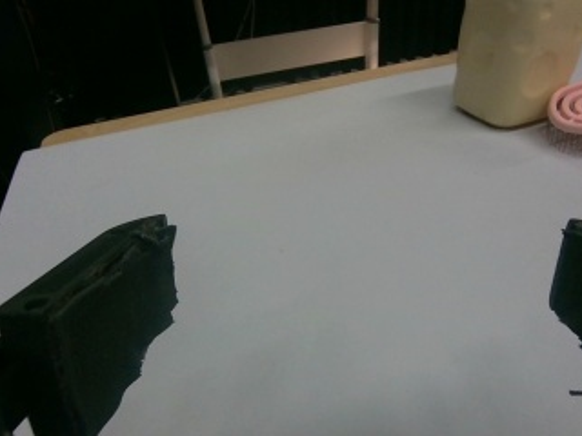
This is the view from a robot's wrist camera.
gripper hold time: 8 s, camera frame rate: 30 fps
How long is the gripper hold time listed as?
The gripper hold time is listed as 8 s.
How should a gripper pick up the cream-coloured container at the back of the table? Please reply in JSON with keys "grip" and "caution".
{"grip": "close gently on opposite sides of the body", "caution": "keep it upright and avoid squeezing hard in case it holds liquid"}
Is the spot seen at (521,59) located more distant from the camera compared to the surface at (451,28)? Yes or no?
no
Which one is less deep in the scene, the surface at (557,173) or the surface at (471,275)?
the surface at (471,275)
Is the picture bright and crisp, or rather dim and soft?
Rather dim and soft
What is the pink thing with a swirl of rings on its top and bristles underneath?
A round bristled brush
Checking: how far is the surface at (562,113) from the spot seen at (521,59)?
2.3in
